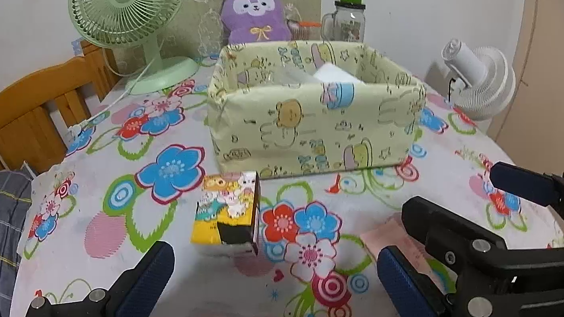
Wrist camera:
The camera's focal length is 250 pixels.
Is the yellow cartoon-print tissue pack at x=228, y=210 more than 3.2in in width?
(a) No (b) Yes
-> a
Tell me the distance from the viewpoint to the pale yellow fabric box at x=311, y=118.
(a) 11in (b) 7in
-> b
